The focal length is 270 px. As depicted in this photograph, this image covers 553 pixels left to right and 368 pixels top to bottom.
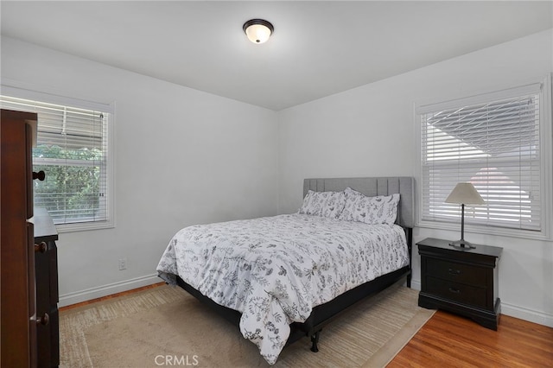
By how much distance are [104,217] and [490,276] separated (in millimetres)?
3768

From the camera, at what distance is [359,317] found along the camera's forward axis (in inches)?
94.1

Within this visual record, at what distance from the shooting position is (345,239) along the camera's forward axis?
226 centimetres

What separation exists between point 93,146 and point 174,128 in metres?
0.93

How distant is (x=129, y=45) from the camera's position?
2.50 m

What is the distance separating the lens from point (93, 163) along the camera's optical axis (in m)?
2.87

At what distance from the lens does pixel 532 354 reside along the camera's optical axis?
74.4 inches

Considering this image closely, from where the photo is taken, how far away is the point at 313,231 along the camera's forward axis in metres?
2.54

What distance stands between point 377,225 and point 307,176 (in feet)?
5.30

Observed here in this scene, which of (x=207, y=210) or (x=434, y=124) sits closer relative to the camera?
(x=434, y=124)

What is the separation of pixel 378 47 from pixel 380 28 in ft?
1.02

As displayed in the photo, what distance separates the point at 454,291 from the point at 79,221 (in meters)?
3.73

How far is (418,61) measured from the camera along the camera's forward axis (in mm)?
2873

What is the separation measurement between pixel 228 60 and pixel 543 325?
3.79m

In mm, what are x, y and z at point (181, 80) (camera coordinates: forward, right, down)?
(3355, -1189, -1298)

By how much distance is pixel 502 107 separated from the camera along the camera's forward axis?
101 inches

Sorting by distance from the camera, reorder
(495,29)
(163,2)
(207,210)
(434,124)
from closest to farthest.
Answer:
(163,2), (495,29), (434,124), (207,210)

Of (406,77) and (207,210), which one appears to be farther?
(207,210)

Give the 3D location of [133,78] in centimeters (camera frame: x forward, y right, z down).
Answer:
(310, -166, -123)

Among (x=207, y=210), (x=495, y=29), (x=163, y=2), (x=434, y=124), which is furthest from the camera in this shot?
(x=207, y=210)

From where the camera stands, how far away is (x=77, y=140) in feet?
9.11

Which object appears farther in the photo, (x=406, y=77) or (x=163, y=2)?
(x=406, y=77)

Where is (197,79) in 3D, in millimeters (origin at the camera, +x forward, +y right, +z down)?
(3307, -979, -1300)
